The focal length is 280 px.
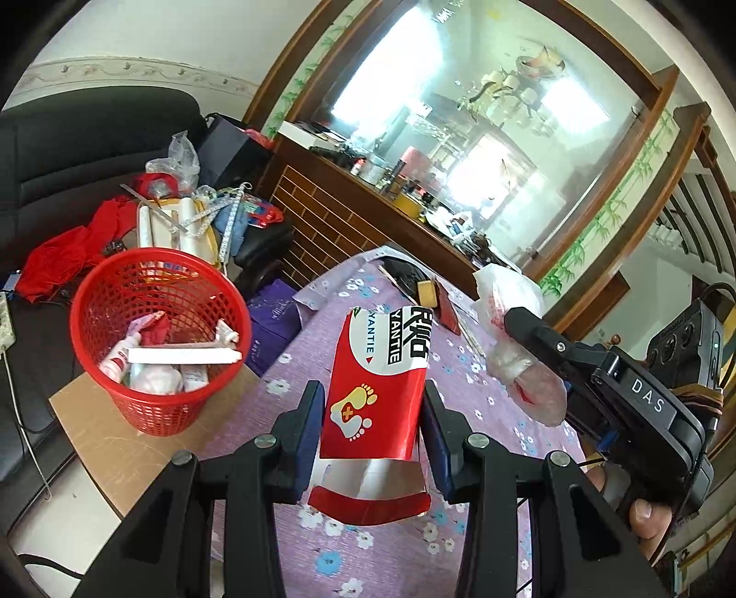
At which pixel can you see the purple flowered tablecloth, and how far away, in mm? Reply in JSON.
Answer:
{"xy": [396, 552], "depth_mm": 213}

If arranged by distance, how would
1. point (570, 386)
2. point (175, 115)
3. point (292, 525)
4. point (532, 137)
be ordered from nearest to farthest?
1. point (570, 386)
2. point (292, 525)
3. point (175, 115)
4. point (532, 137)

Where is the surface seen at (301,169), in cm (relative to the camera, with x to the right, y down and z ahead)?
(-27.4, -61.2, 103.9)

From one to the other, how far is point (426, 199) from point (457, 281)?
0.358 metres

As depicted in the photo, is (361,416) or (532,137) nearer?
(361,416)

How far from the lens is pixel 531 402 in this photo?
139 mm

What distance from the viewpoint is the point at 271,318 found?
3.398ft

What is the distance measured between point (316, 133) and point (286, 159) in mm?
175

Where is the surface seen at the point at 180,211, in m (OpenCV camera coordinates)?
(-0.582, -0.325, 0.695)

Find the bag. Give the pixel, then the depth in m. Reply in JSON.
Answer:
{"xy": [511, 363], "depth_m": 0.147}

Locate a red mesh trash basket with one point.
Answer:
[159,341]

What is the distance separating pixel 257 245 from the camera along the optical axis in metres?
0.927

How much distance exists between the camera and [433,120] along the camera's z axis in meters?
0.956

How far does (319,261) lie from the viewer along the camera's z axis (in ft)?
3.797

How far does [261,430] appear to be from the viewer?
9.67 inches

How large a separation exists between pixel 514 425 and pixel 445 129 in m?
1.106

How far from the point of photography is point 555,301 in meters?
1.109

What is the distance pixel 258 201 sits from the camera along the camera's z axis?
1017 millimetres

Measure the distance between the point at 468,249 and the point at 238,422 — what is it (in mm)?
1007

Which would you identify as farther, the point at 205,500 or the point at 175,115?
the point at 175,115
